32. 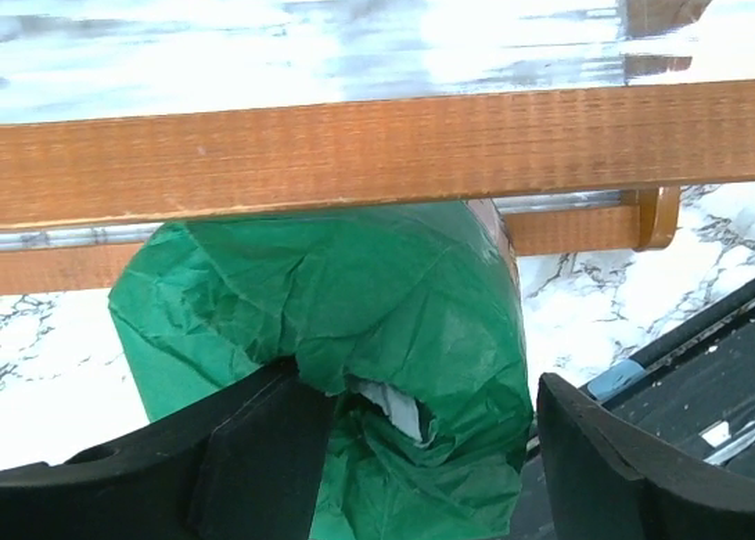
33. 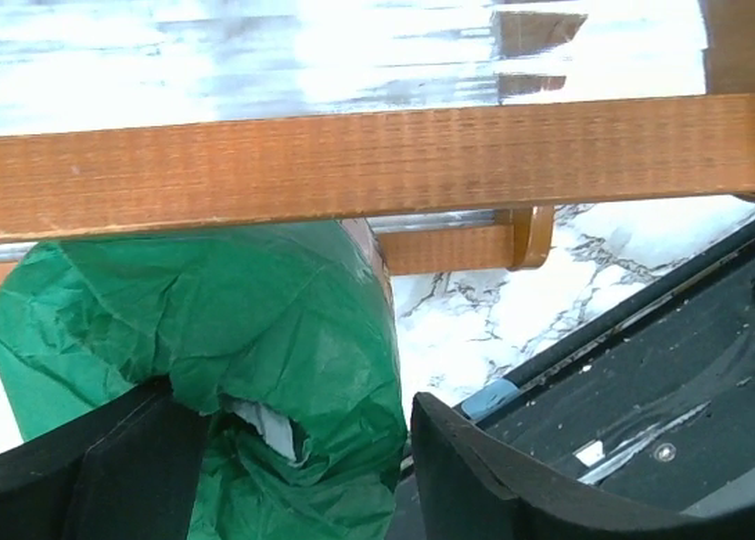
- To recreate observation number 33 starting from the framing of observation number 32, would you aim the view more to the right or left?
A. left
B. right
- B.
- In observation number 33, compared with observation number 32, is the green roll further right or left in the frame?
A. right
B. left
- B.
